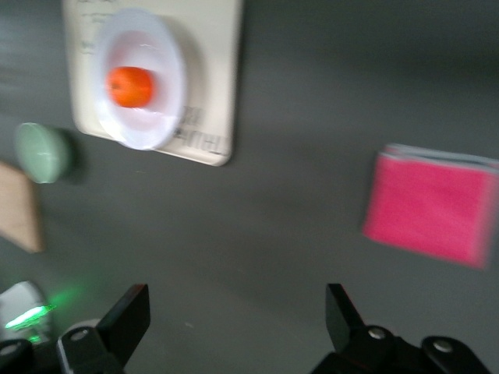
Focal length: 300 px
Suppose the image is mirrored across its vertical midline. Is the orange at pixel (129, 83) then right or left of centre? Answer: right
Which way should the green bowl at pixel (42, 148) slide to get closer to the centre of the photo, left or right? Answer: right
